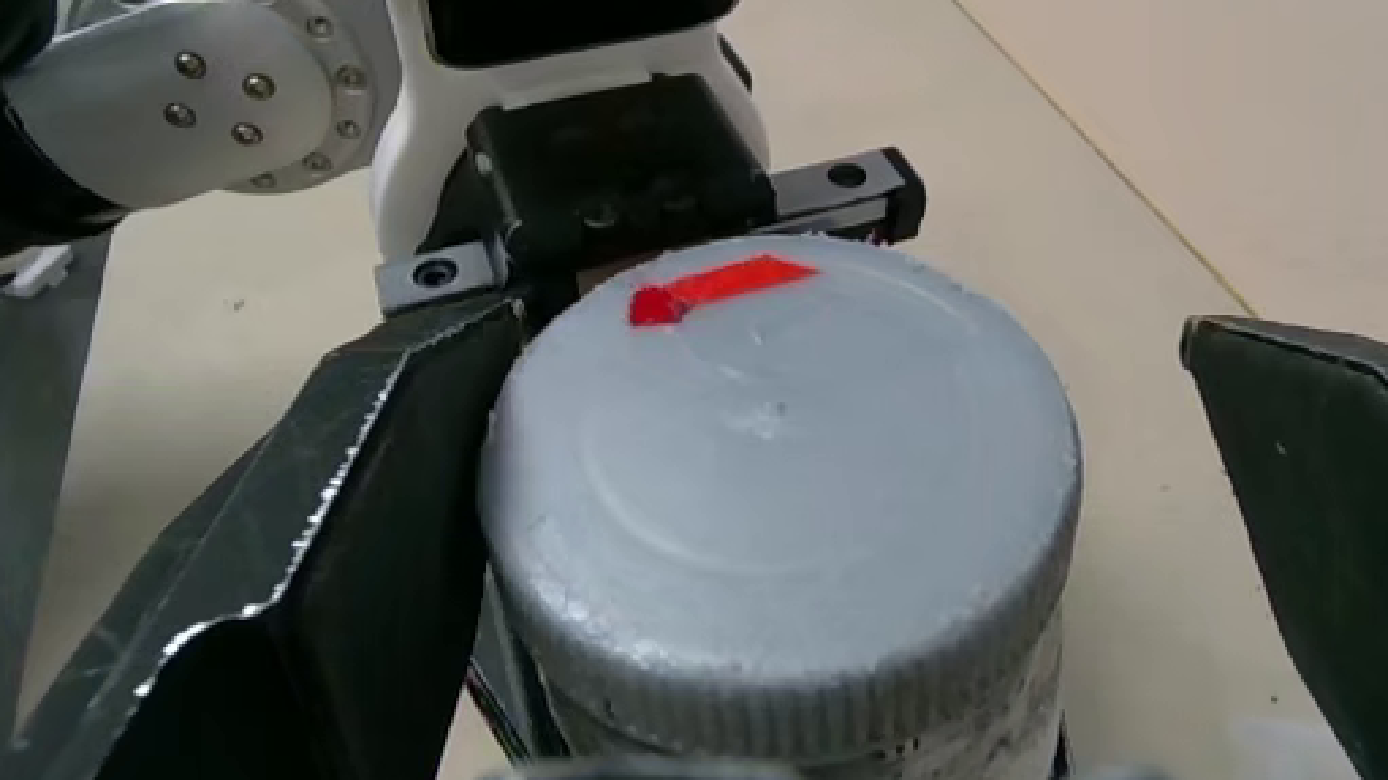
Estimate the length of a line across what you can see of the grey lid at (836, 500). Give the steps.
True span ≈ 4.4 cm
Edge pixels: (485, 474), (1073, 518)
Span in pixels = sqrt((1073 - 485)^2 + (518 - 474)^2) = 590 px
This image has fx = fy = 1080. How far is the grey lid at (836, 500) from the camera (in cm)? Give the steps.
Depth = focal length * true span / span in pixels = 1080 * 4.4 / 590 = 8.1 cm
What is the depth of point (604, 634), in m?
0.073
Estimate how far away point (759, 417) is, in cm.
8.6
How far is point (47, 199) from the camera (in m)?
0.219
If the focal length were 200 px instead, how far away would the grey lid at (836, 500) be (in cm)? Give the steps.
Depth = focal length * true span / span in pixels = 200 * 4.4 / 590 = 1.5 cm
